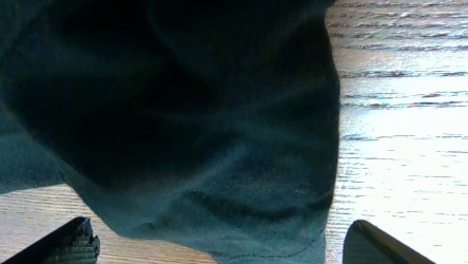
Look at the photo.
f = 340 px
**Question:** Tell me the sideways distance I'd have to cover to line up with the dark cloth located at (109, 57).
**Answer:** 0.025 m left

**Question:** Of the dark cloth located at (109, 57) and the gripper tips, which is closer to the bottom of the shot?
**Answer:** the gripper tips

